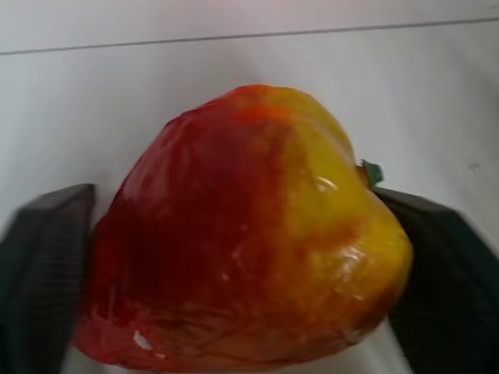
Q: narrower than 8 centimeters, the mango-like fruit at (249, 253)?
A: yes
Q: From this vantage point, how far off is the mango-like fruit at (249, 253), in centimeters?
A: Looking through the camera, the mango-like fruit at (249, 253) is about 6.7 centimeters away.
